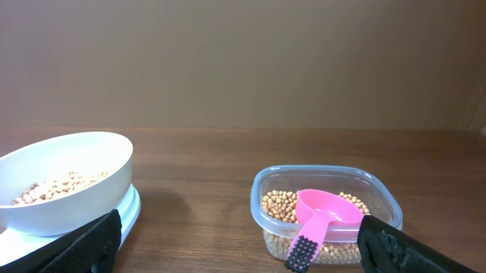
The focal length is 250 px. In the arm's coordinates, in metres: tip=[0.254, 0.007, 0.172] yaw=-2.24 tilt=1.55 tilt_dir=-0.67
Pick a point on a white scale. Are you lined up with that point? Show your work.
White scale: pixel (19, 243)
Spot straight below the gripper: below the image
Gap right in the image ≈ -0.255 m
Gap up in the image ≈ 0.126 m
Image right, in the arm's axes = (cos(yaw), sin(yaw)) = (cos(-2.24), sin(-2.24)) = (-0.620, -0.784)
Image up, in the arm's axes = (-sin(yaw), cos(yaw)) = (0.784, -0.620)
Move = gap right × image right + gap up × image up = -0.255 × (-0.620, -0.784) + 0.126 × (0.784, -0.620) = (0.257, 0.122) m
New position = tip + move = (0.254, 0.007) + (0.257, 0.122) = (0.511, 0.129) m
Distance to move = √(0.257² + 0.122²) = 0.284 m
Lined up (within 0.02 m)? 0.284 ≥ 0.02, so no
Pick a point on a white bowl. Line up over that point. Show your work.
White bowl: pixel (93, 151)
Spot straight below the gripper: below the image
Gap right in the image ≈ -0.231 m
Gap up in the image ≈ 0.260 m
Image right, in the arm's axes = (cos(yaw), sin(yaw)) = (cos(-2.24), sin(-2.24)) = (-0.620, -0.784)
Image up, in the arm's axes = (-sin(yaw), cos(yaw)) = (0.784, -0.620)
Move = gap right × image right + gap up × image up = -0.231 × (-0.620, -0.784) + 0.260 × (0.784, -0.620) = (0.347, 0.020) m
New position = tip + move = (0.254, 0.007) + (0.347, 0.020) = (0.601, 0.027) m
Distance to move = √(0.347² + 0.020²) = 0.348 m
Lined up already (within 0.02 m)? 0.348 ≥ 0.02, so no
